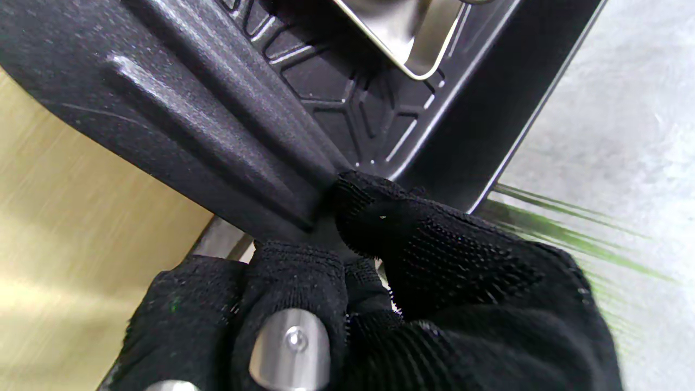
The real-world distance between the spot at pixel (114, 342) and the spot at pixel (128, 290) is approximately 7 centimetres.
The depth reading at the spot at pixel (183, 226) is 33 centimetres.
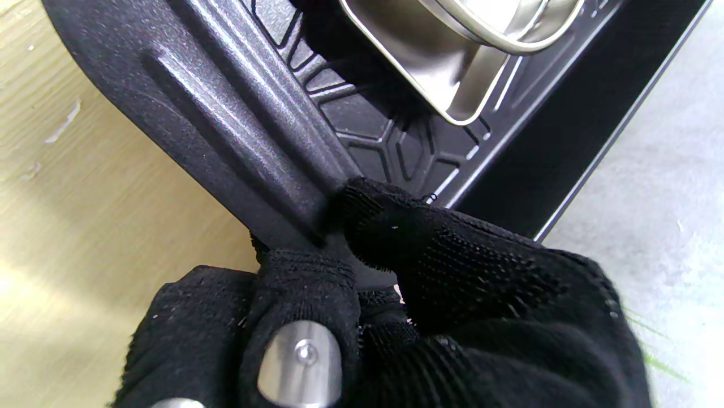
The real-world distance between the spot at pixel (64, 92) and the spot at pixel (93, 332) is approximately 22 centimetres.
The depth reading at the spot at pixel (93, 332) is 29 centimetres.
